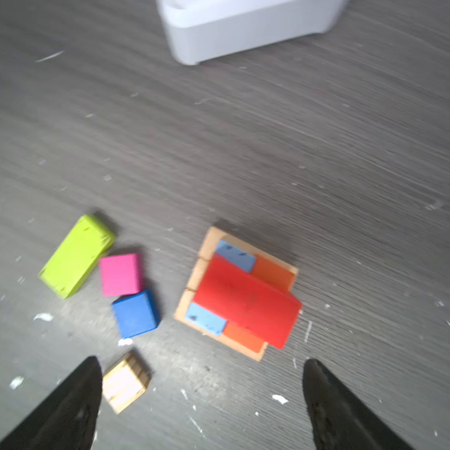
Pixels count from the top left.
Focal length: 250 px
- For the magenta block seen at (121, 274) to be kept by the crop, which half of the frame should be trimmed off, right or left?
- Right.
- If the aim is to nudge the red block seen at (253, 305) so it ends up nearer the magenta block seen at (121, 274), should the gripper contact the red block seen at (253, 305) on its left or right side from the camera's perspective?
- Right.
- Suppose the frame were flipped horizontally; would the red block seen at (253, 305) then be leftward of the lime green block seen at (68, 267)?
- Yes.
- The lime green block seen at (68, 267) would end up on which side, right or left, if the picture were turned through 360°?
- Left.
